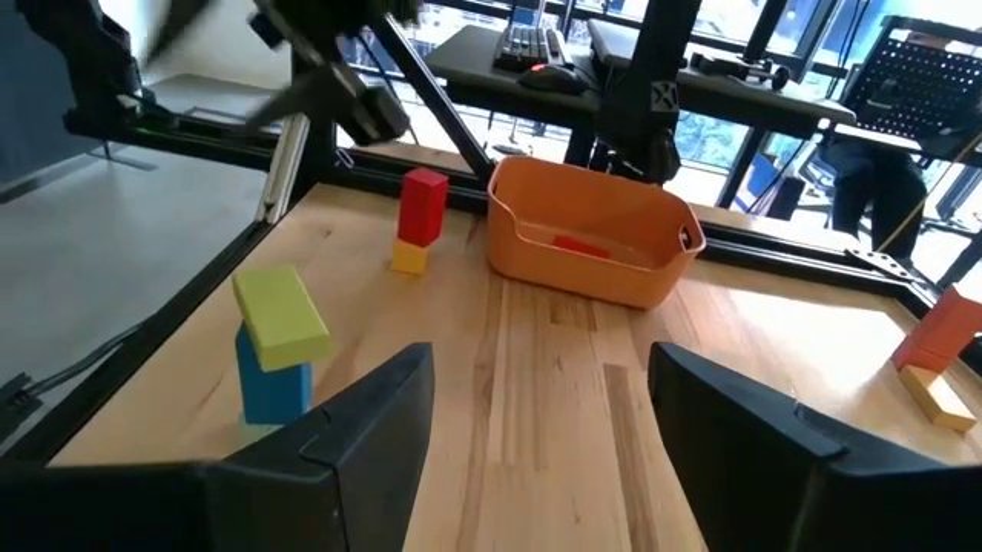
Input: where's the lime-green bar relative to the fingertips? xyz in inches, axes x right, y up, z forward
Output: -4.3, -0.1, 4.6
